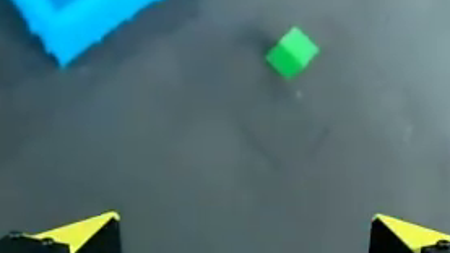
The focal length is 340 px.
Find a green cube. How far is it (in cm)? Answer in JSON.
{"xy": [293, 52], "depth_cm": 29.4}
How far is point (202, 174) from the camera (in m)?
0.25
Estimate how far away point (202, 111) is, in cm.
26.9
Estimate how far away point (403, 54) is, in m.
0.42
